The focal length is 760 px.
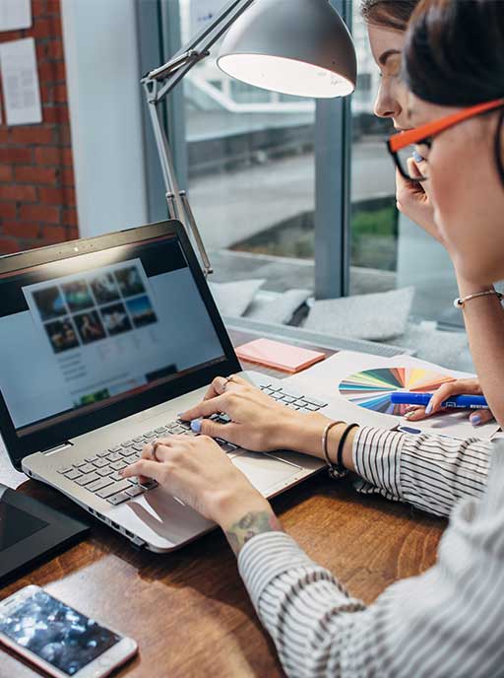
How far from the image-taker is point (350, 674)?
57 cm

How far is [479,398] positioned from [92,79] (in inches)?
71.7

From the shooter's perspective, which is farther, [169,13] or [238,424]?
[169,13]

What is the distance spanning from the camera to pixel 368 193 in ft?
7.20

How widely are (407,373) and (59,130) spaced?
1735 mm

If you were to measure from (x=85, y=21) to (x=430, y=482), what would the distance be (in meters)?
2.01

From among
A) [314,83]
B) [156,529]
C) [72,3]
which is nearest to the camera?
[156,529]

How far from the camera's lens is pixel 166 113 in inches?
100

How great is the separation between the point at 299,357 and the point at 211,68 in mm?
1498

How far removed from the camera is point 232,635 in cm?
66

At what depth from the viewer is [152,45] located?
2459 millimetres

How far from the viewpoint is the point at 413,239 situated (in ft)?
7.14

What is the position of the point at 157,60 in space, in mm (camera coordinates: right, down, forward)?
(-306, -906, 2473)

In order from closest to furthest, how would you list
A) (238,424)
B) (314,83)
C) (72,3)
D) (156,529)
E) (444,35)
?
1. (444,35)
2. (156,529)
3. (238,424)
4. (314,83)
5. (72,3)

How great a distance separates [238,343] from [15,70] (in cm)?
163

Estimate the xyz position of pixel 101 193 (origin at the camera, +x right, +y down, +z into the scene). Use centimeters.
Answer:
(-50, -48, 252)

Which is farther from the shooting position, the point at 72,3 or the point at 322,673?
the point at 72,3

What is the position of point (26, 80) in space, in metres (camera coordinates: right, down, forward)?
(-0.75, -0.86, 2.51)

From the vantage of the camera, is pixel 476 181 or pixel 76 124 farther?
pixel 76 124

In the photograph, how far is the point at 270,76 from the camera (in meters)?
1.18

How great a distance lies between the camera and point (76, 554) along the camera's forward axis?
0.79 meters

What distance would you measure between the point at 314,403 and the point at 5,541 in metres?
0.46

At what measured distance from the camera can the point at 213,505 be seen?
75 centimetres
